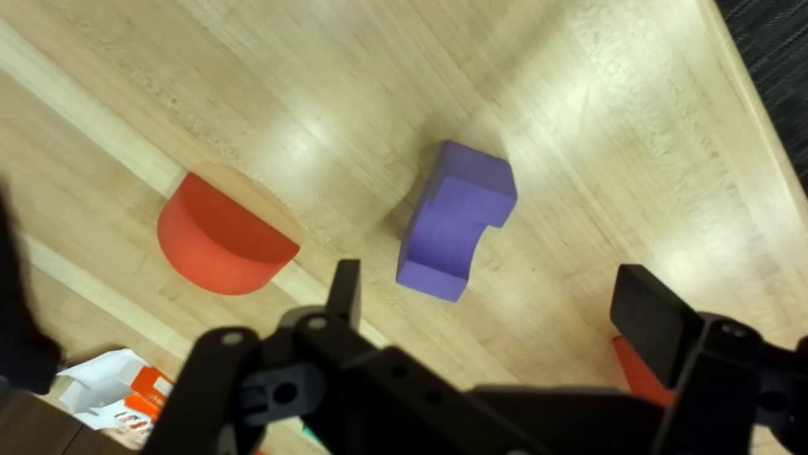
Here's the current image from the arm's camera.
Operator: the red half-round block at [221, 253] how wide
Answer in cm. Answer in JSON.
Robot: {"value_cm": 5}
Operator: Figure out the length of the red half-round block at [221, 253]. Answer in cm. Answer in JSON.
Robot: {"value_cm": 7}
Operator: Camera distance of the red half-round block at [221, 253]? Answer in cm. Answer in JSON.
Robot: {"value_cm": 25}
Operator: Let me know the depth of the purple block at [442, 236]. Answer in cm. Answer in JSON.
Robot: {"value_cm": 24}
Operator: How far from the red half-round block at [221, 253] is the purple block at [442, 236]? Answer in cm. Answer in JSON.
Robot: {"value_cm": 12}
